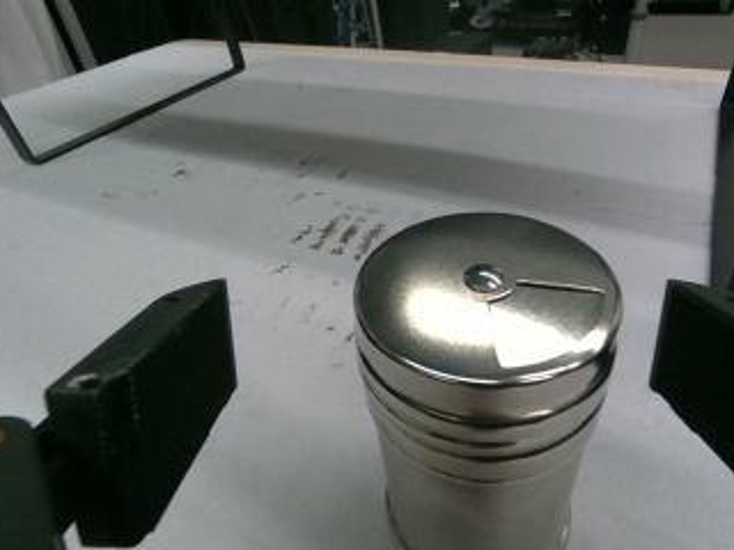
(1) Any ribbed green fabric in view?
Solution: No
